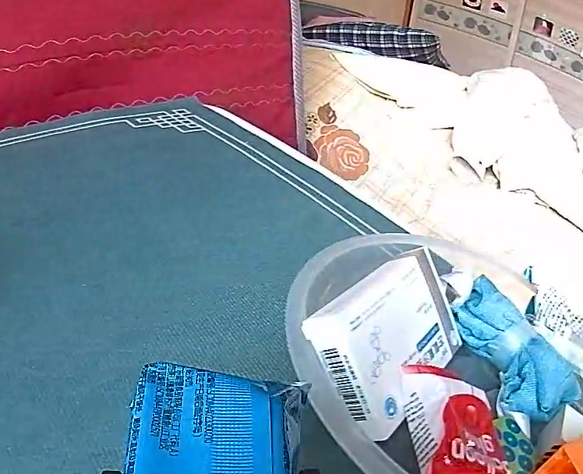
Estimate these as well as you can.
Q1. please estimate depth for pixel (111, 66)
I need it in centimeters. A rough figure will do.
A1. It's about 58 cm away.

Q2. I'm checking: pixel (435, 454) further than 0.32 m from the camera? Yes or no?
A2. no

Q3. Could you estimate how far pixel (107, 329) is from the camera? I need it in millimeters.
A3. It's roughly 241 mm from the lens.

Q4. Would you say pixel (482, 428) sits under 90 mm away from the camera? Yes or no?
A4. no

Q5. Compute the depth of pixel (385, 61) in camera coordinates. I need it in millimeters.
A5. I'd say 1122 mm.

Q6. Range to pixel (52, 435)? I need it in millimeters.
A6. 178 mm.

